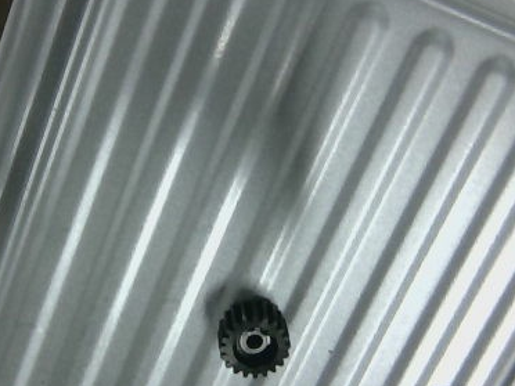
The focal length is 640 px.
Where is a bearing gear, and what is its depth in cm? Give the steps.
Pixel: (254, 334)
Opposite edges: (245, 300), (260, 374)
Size in the image = √((260 − 245)² + (374 − 300)²) = 76 px
Physical size ≈ 2.2 cm
Depth = focal length × physical size ÷ size in the image = 640 × 2.2 ÷ 76 = 18.5 cm
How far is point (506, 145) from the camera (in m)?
0.188
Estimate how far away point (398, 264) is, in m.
0.198
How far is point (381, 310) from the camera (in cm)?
20.2
